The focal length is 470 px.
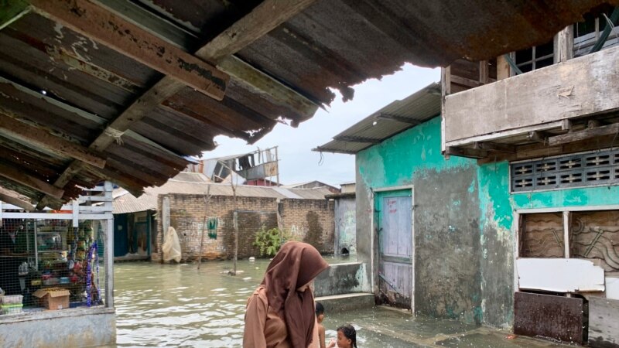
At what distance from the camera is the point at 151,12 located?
6.00ft

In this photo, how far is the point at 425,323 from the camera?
28.6ft

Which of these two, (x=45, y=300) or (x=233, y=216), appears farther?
(x=233, y=216)

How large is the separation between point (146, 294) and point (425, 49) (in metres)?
12.5

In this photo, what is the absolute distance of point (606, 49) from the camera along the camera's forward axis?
19.7 feet

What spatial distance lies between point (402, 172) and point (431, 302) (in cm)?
271

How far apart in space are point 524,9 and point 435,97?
23.2 feet

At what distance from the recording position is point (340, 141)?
10.0 m

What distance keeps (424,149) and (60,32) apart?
8.35 meters

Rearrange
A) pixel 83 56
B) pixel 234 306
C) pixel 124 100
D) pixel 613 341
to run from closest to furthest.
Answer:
1. pixel 83 56
2. pixel 124 100
3. pixel 613 341
4. pixel 234 306

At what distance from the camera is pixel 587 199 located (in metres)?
6.95

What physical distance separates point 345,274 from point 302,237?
15.3 meters

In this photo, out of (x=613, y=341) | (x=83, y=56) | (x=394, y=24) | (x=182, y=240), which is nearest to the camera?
(x=394, y=24)

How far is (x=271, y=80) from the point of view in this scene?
2256 millimetres

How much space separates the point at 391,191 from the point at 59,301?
22.0 feet

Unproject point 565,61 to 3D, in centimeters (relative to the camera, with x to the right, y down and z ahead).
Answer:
(348, -153, 640)

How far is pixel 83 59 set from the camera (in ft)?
6.92

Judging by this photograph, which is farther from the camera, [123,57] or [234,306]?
[234,306]

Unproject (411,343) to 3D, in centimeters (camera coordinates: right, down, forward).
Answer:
(159, 266, 738)

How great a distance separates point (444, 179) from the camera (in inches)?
361

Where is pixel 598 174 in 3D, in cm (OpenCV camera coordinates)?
(419, 1, 683)

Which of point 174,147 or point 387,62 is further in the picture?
point 174,147

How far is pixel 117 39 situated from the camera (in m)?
1.73
